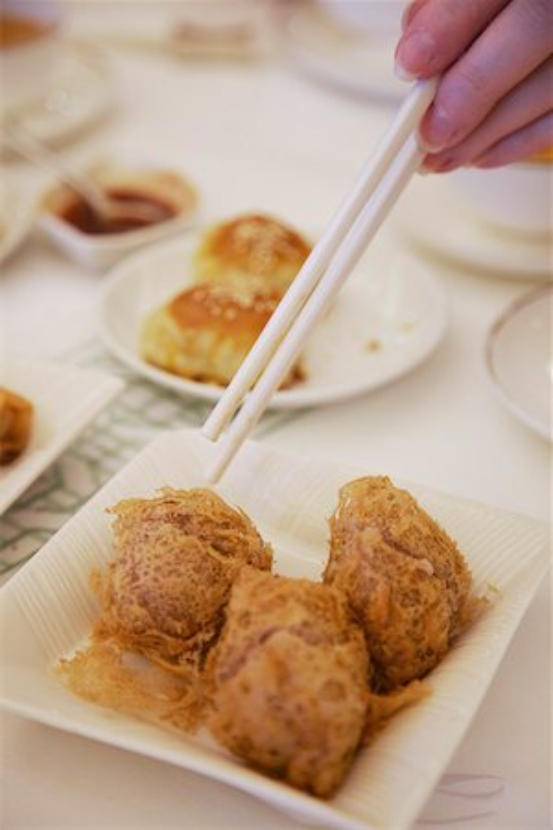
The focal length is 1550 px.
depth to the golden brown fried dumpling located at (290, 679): 19 inches
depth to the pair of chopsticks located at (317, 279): 22 inches
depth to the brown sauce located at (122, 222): 32 inches
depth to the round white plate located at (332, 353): 28 inches
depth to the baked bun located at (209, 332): 27 inches
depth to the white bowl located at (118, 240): 31 inches
